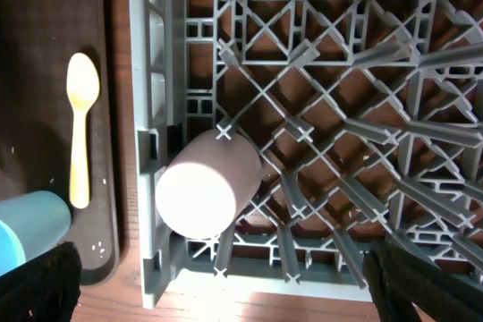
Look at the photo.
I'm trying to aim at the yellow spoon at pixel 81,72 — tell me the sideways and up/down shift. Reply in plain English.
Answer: Translate 13.1 cm to the left and 3.2 cm up.
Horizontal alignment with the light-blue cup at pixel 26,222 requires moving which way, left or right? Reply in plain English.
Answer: That's left.
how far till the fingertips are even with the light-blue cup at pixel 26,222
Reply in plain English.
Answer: 13.9 cm forward.
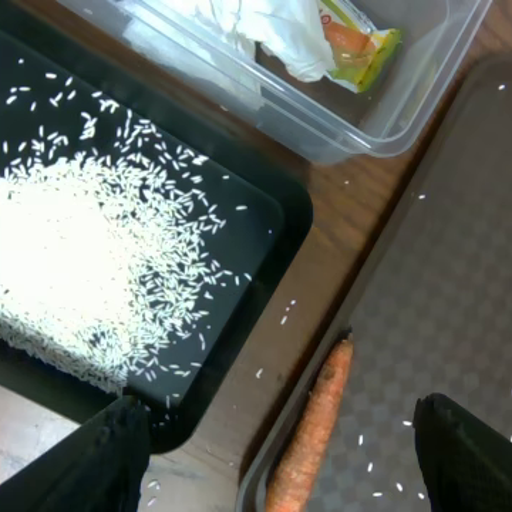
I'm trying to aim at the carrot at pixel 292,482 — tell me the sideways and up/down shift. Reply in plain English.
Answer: Translate 1.0 cm to the right and 18.8 cm down.
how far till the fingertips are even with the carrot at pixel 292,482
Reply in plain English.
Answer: 13.1 cm forward.
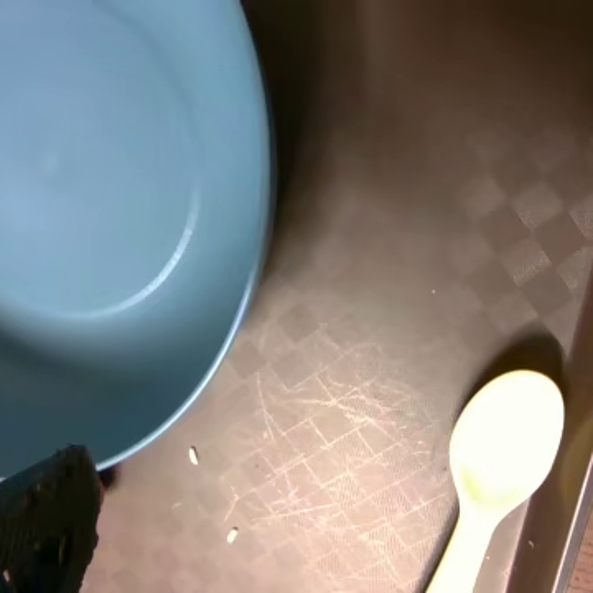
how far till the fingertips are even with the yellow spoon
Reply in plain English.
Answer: 6.6 cm forward.
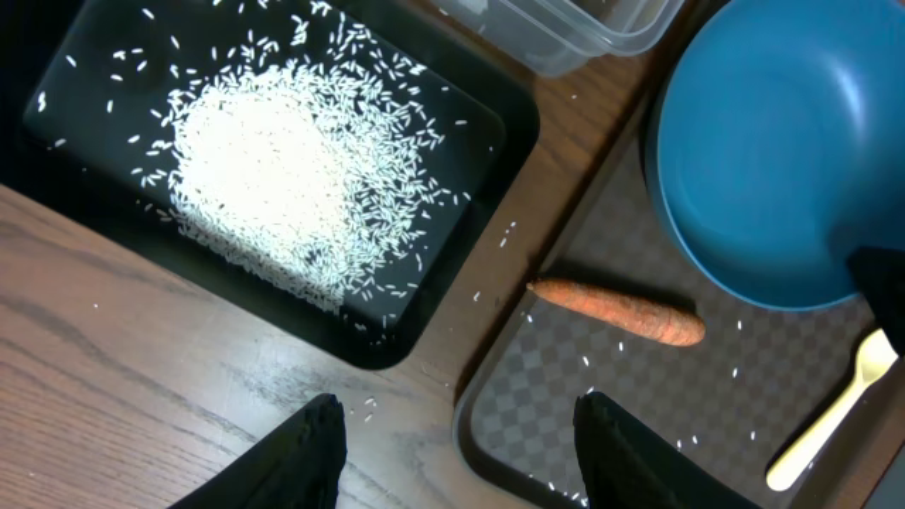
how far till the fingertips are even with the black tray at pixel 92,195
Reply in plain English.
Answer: 18.4 cm forward.
